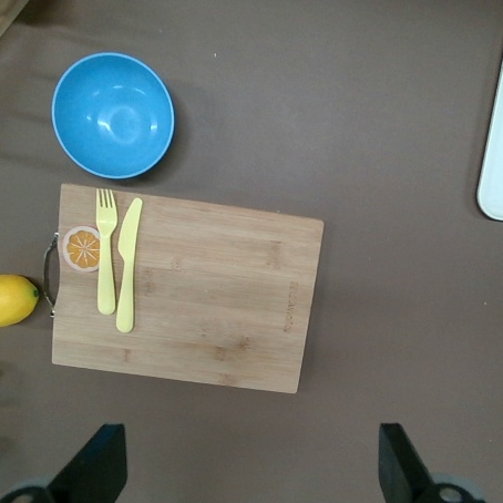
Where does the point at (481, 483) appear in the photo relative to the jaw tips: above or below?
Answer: Below
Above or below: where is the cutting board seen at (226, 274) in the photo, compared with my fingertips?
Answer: Above
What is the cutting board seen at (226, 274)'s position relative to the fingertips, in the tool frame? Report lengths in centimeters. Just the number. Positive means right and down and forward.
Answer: (-6.0, -2.3, 38.9)
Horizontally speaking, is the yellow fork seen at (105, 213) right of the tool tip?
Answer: No
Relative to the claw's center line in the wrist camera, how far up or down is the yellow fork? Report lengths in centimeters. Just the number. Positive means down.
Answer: -10.0
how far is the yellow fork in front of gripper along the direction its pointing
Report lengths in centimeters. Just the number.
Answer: 37.2
